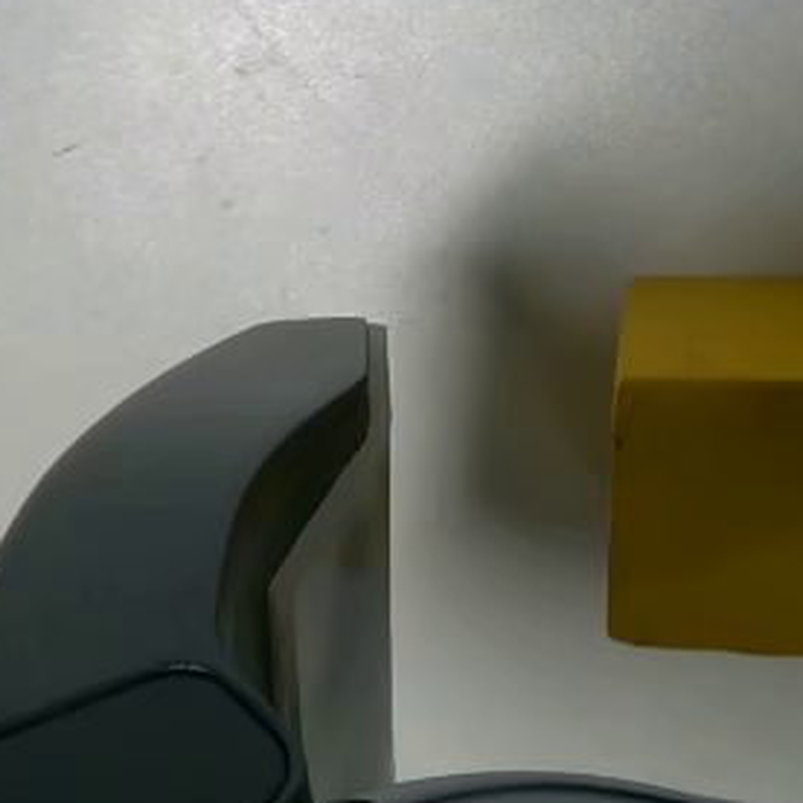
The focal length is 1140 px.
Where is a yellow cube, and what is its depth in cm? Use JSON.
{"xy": [778, 464], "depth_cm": 14.4}
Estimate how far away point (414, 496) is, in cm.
20.1
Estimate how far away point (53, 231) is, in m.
0.194
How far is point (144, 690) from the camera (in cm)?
7.6
